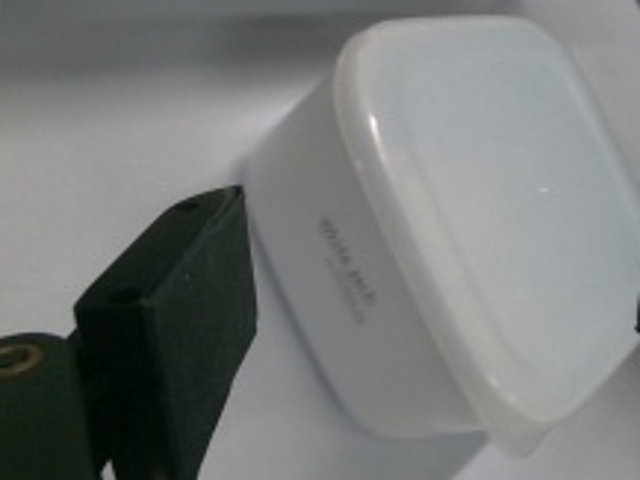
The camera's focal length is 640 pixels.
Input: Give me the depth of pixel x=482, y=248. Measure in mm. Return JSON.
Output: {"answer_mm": 156}
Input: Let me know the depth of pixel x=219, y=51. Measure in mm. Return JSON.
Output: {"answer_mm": 216}
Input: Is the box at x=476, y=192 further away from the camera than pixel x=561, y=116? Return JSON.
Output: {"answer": false}
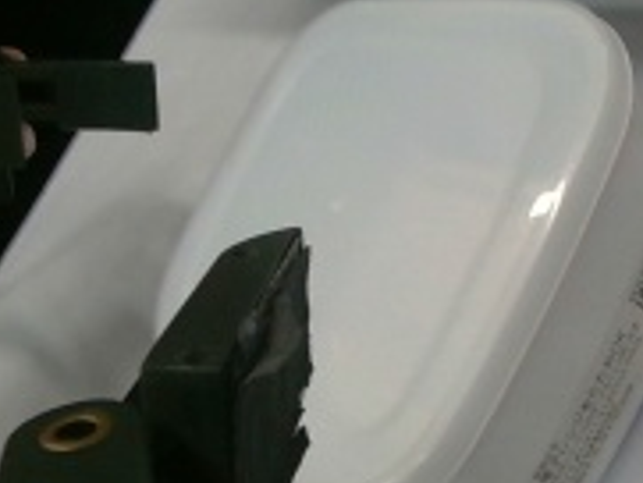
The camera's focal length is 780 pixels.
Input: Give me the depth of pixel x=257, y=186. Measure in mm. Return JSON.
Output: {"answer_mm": 213}
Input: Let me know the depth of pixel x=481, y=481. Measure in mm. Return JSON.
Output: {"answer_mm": 149}
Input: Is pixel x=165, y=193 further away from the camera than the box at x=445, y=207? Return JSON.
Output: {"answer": true}
